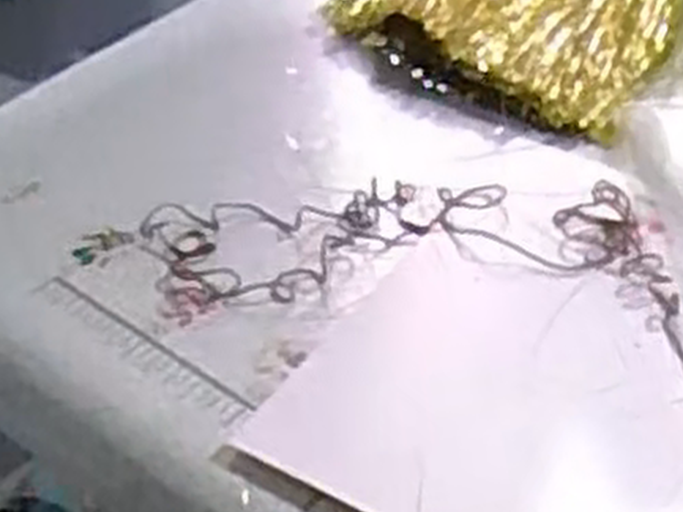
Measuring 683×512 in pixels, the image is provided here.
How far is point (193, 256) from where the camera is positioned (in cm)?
50.1

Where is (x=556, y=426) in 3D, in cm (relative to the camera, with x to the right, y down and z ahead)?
(7.2, 5.7, 41.2)

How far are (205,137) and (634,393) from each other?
23.1 centimetres

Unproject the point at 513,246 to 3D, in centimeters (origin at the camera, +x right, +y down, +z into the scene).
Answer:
(6.8, -0.4, 48.7)

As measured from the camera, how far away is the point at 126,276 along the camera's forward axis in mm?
496

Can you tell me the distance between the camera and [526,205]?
0.499m

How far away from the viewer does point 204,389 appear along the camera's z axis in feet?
1.479

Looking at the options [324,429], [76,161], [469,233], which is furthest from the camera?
[76,161]

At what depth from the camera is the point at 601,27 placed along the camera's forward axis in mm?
576

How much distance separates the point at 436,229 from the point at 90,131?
16.6cm

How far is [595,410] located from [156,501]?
0.493ft

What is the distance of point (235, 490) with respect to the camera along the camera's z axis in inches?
16.48

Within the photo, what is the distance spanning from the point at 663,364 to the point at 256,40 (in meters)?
0.281

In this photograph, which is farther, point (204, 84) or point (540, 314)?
point (204, 84)

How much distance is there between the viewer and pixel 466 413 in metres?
0.419

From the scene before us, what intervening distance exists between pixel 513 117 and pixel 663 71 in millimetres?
79

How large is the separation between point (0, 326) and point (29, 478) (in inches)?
36.98

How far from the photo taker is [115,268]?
50.1cm

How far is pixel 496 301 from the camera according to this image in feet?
1.531

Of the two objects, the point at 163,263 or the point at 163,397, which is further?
the point at 163,263

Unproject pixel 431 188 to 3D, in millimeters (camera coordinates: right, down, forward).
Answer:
(37, -28, 514)

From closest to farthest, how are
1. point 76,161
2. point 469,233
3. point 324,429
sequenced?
1. point 324,429
2. point 469,233
3. point 76,161

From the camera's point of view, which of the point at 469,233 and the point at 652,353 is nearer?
the point at 652,353
